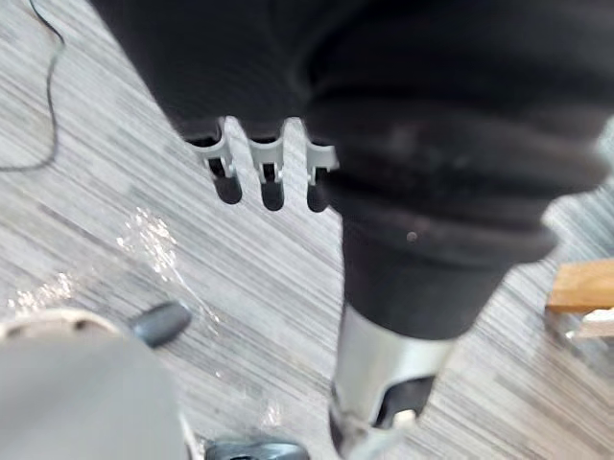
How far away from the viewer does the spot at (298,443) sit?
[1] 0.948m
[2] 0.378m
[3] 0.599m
3
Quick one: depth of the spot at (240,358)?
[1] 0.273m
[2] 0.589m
2
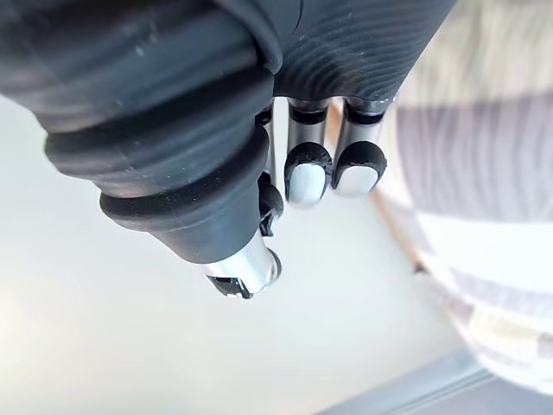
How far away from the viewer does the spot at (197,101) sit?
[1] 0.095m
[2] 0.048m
2
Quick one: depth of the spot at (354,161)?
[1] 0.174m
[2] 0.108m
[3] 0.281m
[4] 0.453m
2
